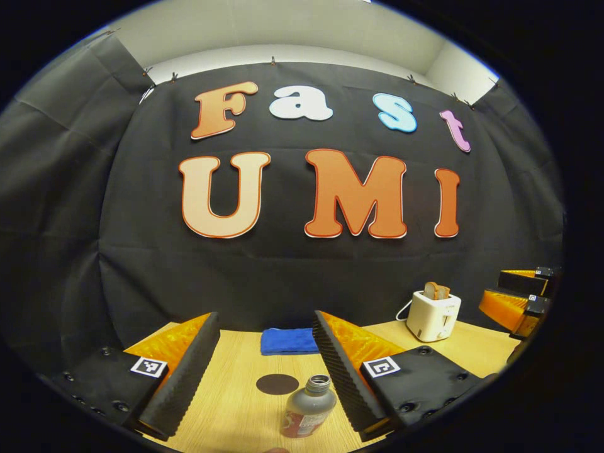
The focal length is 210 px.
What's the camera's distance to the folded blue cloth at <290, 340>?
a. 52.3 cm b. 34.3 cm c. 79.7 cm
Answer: a
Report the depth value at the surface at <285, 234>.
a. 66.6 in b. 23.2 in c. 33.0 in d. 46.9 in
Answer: b
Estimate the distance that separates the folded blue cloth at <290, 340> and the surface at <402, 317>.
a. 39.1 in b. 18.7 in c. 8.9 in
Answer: b
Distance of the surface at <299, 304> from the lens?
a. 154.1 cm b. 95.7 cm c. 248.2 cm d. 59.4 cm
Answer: d
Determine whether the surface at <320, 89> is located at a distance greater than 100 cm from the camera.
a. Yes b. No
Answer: b
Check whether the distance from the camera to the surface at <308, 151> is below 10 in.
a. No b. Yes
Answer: a
